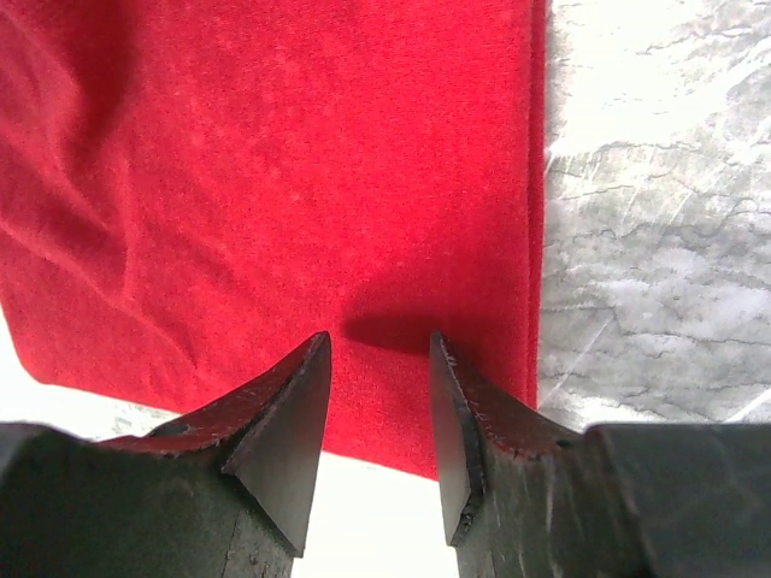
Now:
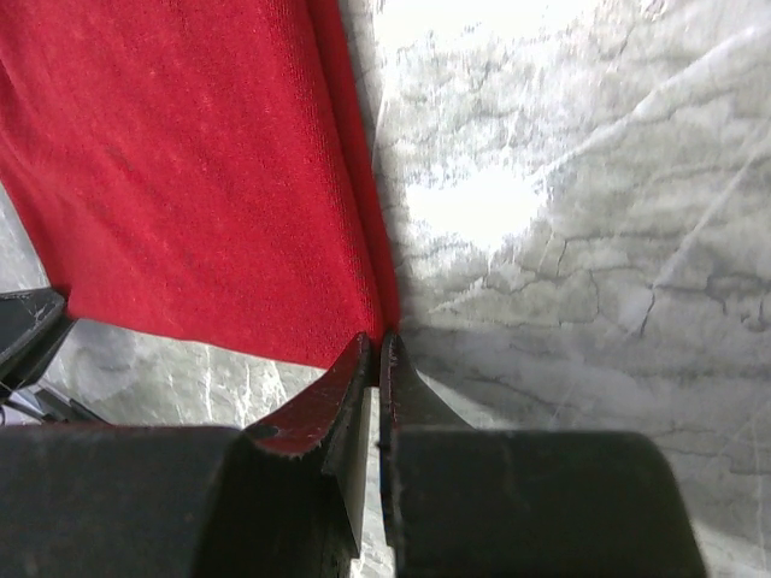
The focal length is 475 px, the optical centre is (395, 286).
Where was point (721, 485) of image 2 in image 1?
out of view
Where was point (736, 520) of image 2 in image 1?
out of view
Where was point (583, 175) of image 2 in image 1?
out of view
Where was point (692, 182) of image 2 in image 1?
out of view
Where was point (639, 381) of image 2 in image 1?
out of view
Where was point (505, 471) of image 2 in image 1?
on the gripper
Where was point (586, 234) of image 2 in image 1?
out of view
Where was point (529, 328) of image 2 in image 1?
out of view
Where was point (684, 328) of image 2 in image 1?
out of view
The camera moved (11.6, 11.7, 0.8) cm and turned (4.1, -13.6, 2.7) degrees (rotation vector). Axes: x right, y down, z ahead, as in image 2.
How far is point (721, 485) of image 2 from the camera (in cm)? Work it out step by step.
Same point in image 1: out of view, so can't triangulate
Depth ≈ 10.6 cm
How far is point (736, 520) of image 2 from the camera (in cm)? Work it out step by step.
Same point in image 1: out of view, so can't triangulate
Depth ≈ 10.7 cm
